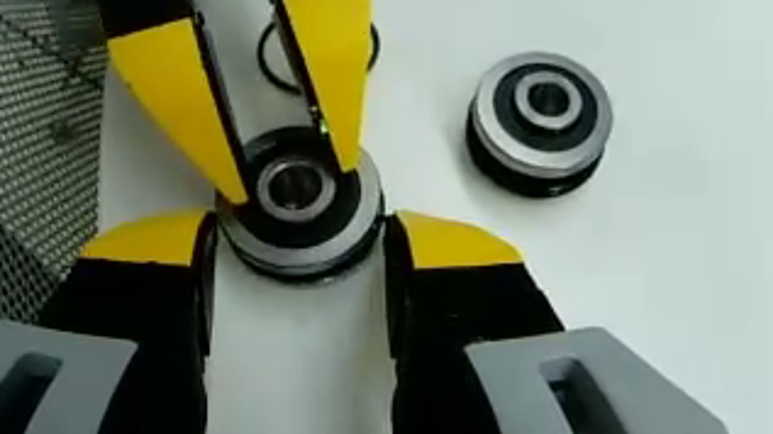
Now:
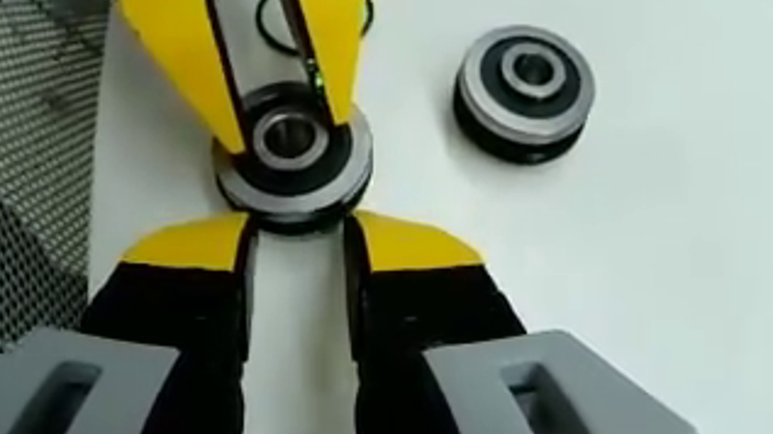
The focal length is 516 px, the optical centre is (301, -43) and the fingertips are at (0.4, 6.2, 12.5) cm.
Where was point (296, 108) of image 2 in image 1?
[300, 155]
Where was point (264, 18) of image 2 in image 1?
[266, 55]
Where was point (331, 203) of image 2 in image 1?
[341, 253]
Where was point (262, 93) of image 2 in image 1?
[264, 141]
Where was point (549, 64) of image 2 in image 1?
[565, 93]
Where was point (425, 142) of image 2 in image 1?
[440, 178]
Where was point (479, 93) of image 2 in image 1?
[492, 127]
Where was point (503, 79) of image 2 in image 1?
[517, 111]
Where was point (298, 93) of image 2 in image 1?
[303, 139]
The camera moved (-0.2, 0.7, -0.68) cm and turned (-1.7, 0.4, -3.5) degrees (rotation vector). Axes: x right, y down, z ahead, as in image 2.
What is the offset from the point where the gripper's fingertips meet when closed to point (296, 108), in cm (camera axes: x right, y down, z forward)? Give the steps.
Same point in image 1: (300, 155)
Lens distortion: too large to triangulate
Estimated depth: about 13.4 cm
Right of the camera: about -0.1 cm
Down from the camera: about 4.1 cm
From the fingertips = (right, down, depth) - fingertips = (-0.1, 4.1, 13.4) - (0.4, 6.2, 12.5) = (-0.5, -2.1, 0.9) cm
Is that point where the fingertips would close? no
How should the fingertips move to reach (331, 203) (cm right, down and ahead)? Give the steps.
Same point in image 1: (341, 253)
Lens distortion: too large to triangulate
Estimated depth: about 11.5 cm
Right of the camera: about 0.7 cm
Down from the camera: about 6.0 cm
From the fingertips = (right, down, depth) - fingertips = (0.7, 6.0, 11.5) - (0.4, 6.2, 12.5) = (0.3, -0.2, -1.0) cm
Is that point where the fingertips would close? yes
